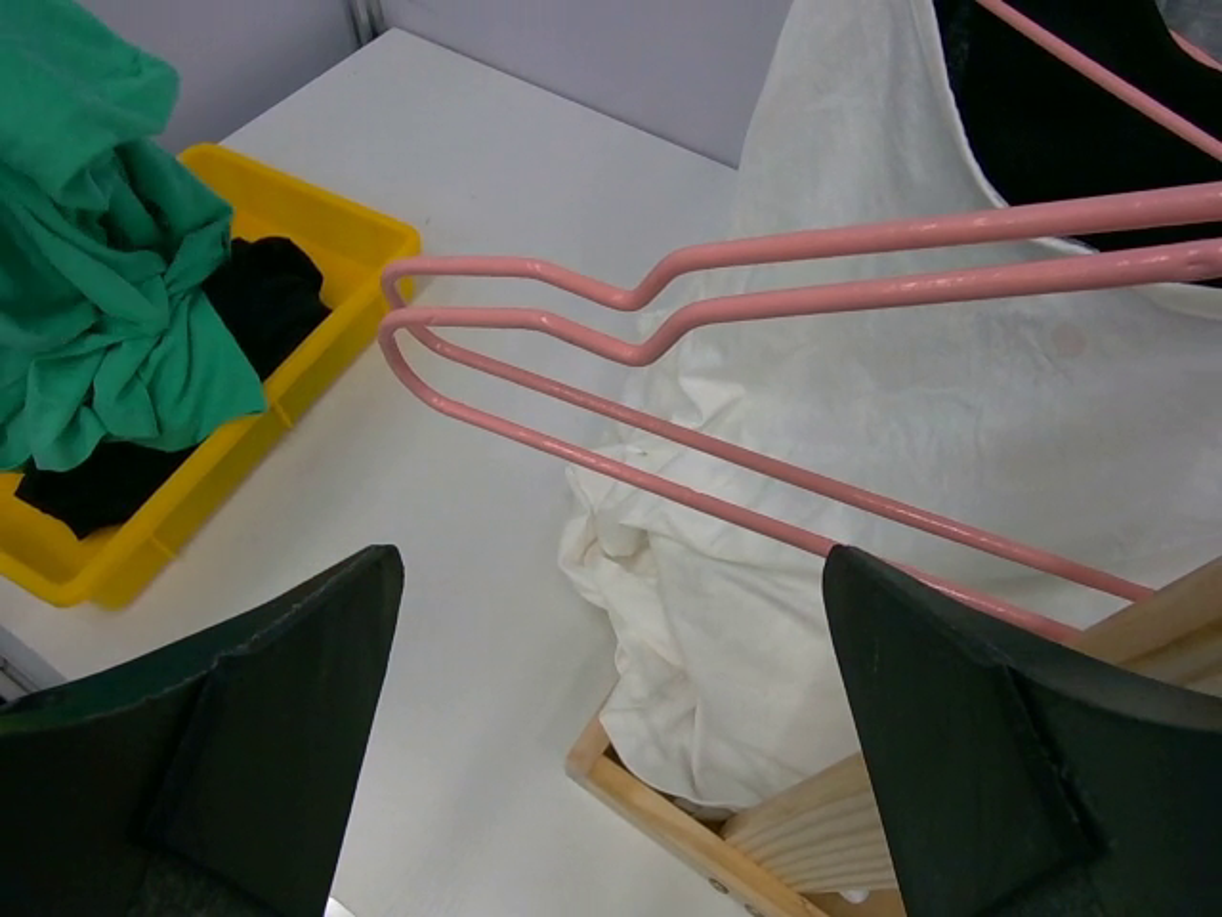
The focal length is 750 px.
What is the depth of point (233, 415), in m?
0.497
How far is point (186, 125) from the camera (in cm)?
76.2
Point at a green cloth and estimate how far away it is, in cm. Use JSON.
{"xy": [117, 348], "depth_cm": 45.0}
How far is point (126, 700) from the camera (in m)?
0.075
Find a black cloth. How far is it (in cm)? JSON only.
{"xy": [264, 291], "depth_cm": 53.7}
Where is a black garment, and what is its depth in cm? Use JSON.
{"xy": [1051, 134], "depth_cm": 27.0}
